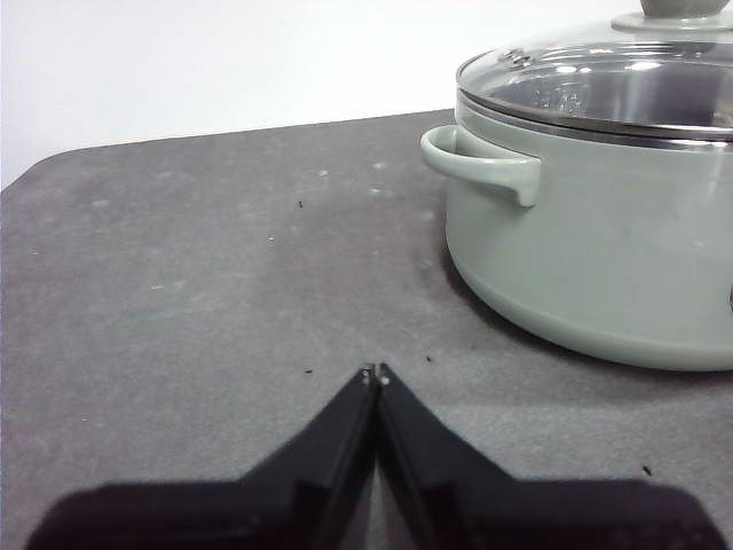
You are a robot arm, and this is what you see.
### Which is the more distant of the surface at column 321, row 441 and the surface at column 124, row 173?
the surface at column 124, row 173

### Which has the larger distance to the camera, the surface at column 503, row 23 or the surface at column 513, row 289?
the surface at column 503, row 23

### Would you say the surface at column 513, row 204 or the surface at column 280, row 39 is farther from the camera?
the surface at column 280, row 39

### Tell me the distance from the viewpoint to the surface at column 419, row 29.
about 74 centimetres

### how far away is the surface at column 513, row 204 from the surface at column 124, row 173
about 54 centimetres

### For the log: distance between the surface at column 280, row 39 and the surface at column 321, row 441?
about 73 centimetres

### I'm wondering how far the surface at column 503, row 23 is from the surface at column 419, row 29.
about 12 centimetres

